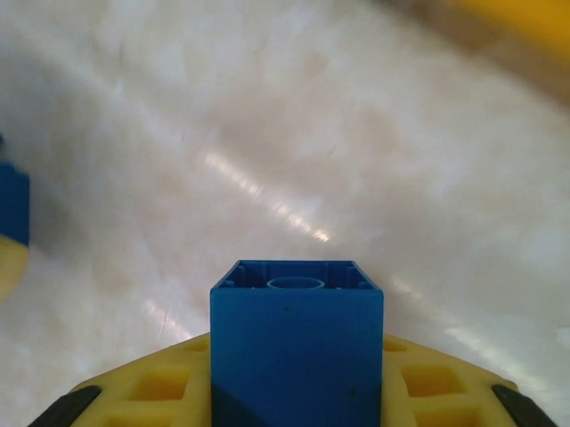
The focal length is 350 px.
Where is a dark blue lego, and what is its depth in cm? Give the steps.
Position in the image: (297, 329)
Endpoints: (211, 343), (381, 343)
Size in the image = 381 − 211 = 170 px
Real size ≈ 3.2 cm
Depth = focal length × real size ÷ size in the image = 350 × 3.2 ÷ 170 = 6.6 cm
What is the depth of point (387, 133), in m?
0.147
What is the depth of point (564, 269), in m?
0.130
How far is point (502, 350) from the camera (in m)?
0.132
